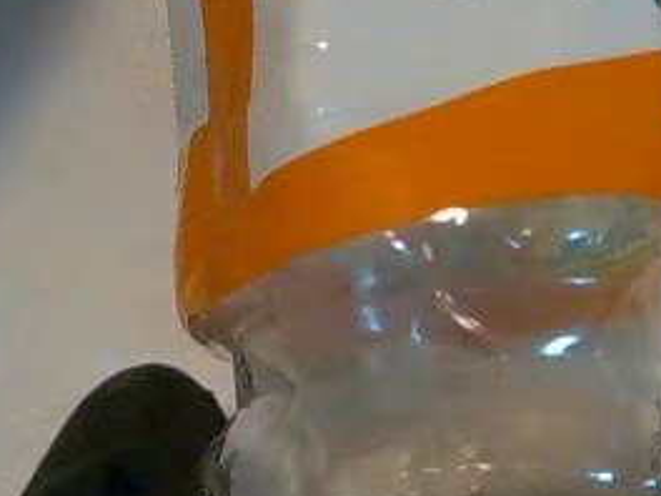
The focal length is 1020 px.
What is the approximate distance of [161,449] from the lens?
0.265ft

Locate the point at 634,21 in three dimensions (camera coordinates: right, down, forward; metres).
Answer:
(0.024, -0.018, 0.081)

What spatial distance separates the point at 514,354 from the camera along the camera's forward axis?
0.247ft

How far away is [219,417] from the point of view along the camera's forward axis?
0.306 ft

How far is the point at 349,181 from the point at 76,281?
0.059 m

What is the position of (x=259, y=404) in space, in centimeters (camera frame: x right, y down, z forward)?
(-0.6, 1.3, 8.3)

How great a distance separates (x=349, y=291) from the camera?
0.248 ft

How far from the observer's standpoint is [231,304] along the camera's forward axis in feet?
0.267

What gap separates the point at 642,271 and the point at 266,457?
0.032 metres

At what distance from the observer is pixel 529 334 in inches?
2.97

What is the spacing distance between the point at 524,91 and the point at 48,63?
0.079 meters

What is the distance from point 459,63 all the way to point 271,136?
0.051ft

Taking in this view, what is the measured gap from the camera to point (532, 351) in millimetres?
75

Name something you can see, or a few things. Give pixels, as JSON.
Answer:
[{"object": "clear plastic bottle", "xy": [446, 477]}]

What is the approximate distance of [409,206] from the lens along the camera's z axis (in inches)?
2.86
